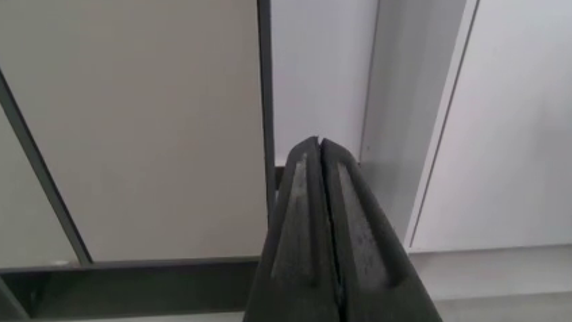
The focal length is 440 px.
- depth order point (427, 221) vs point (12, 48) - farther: point (427, 221)
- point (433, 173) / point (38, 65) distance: 13.2 inches
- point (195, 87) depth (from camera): 13.2 inches
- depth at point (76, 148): 14.4 inches
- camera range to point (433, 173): 16.1 inches
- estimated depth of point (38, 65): 12.4 inches
